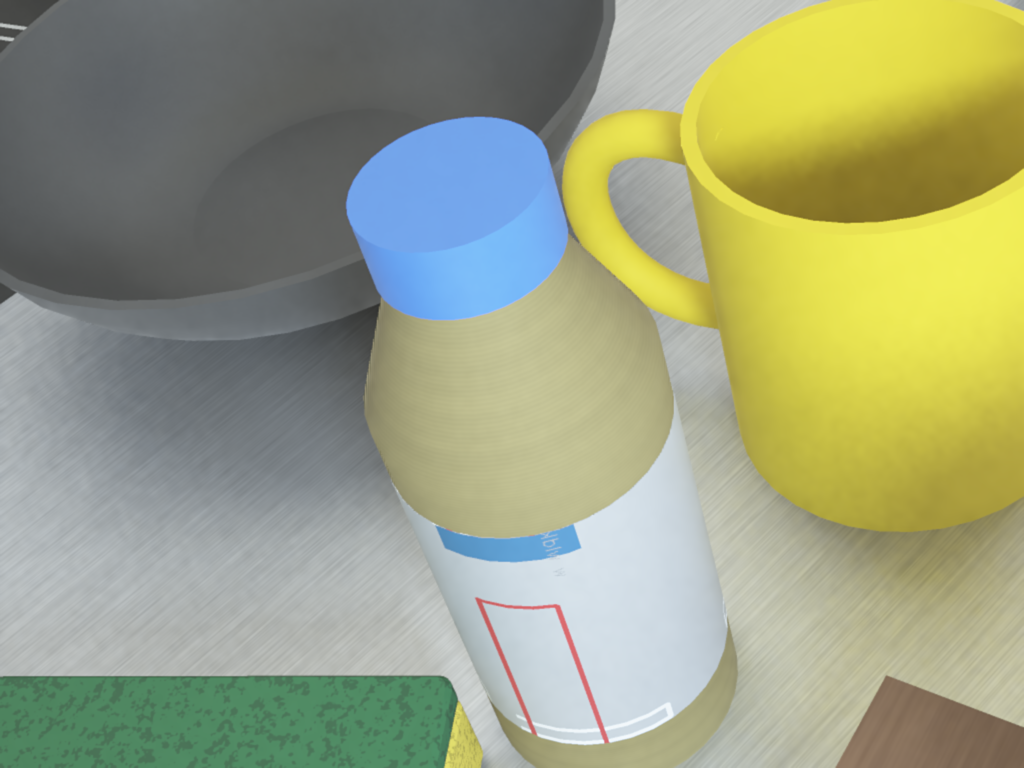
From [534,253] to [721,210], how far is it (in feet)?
0.231

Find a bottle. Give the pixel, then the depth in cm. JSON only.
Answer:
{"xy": [539, 454], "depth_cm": 23.8}

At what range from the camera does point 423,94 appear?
0.466 m

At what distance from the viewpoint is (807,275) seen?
281mm

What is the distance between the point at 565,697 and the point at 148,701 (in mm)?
84

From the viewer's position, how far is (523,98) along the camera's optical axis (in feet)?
1.445

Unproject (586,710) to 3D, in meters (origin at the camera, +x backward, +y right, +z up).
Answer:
(-0.282, 0.013, -0.057)

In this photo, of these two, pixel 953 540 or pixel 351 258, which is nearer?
pixel 953 540

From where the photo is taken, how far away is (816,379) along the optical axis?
300mm

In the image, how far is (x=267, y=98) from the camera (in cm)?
48.1

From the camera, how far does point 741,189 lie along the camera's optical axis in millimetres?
332

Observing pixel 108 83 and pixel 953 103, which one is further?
pixel 108 83

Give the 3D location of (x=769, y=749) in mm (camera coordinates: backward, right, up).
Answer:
(-298, 48, -68)

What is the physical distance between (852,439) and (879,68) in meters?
0.078

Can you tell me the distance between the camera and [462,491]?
242 mm

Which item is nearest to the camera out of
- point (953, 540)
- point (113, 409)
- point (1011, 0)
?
point (953, 540)

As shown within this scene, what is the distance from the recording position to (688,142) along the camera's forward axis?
0.298 m

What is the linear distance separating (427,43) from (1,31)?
0.184 meters
